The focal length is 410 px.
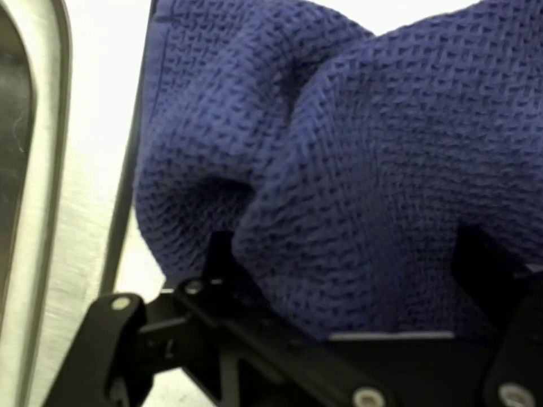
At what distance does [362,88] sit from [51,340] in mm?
176

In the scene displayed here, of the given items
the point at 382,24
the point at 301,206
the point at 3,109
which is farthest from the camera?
the point at 3,109

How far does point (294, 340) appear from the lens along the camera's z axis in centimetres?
8.7

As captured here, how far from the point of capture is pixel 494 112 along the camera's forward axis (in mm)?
126

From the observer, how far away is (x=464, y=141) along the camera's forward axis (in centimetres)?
12.8

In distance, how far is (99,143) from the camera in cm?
16.9

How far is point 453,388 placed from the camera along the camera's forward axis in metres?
0.08

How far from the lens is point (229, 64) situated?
12.4 centimetres

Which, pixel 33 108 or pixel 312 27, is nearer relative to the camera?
pixel 312 27

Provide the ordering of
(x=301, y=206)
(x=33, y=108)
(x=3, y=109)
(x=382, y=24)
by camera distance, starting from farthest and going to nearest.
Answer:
(x=3, y=109) > (x=33, y=108) > (x=382, y=24) > (x=301, y=206)

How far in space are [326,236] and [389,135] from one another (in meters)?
0.04

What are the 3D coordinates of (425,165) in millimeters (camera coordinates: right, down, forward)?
(49, -12, 132)

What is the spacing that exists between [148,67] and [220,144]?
57 millimetres

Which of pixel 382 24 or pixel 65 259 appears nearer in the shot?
pixel 382 24

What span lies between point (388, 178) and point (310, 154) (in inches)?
1.25

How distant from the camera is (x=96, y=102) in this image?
16.5 centimetres

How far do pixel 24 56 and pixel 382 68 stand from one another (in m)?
0.14

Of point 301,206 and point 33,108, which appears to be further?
point 33,108

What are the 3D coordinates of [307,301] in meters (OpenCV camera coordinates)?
(0.010, 0.028, 0.119)

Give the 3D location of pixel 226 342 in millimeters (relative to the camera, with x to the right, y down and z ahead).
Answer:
(-10, 32, 94)

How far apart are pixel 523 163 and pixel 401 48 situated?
0.05 m

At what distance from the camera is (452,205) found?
0.14 metres

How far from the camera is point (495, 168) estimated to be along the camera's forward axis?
0.13m
